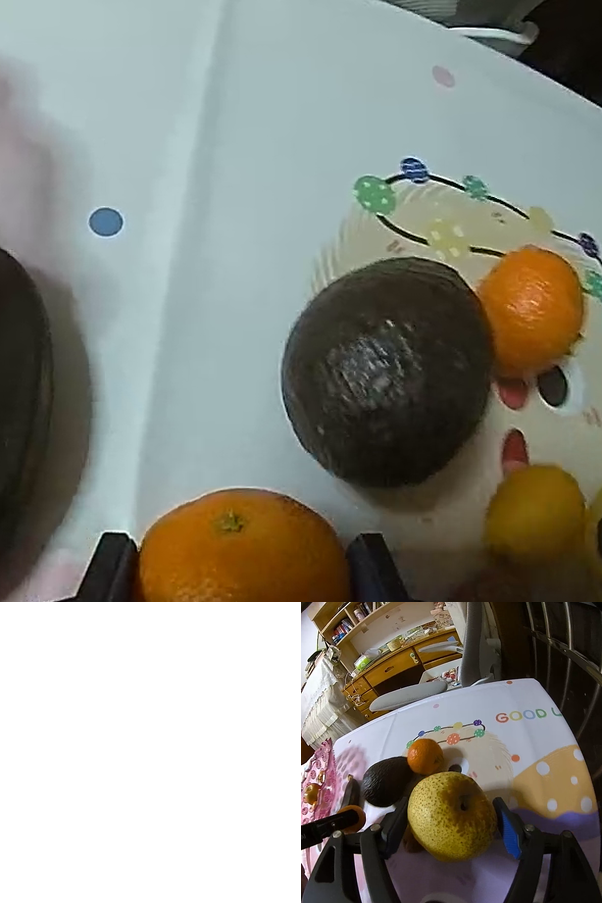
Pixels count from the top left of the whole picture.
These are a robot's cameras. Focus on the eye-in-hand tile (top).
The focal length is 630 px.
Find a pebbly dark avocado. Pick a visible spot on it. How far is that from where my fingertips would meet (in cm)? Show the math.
Where the fingertips would meet: at (231, 559), depth: about 13.1 cm
Pebbly dark avocado: at (384, 371), depth: about 14.6 cm
Ahead = object depth - fingertip depth = 14.6 - 13.1 = 1.5 cm
Right of the fingertips: about 3.6 cm
Down from the fingertips: about -4.0 cm
Total distance = sqrt(ahead^2 + right^2 + down^2) = sqrt(1.5^2 + 3.6^2 + (-4.0)^2) = 5.6 cm
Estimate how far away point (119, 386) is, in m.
0.18
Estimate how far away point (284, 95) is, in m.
0.23
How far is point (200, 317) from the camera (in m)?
0.19
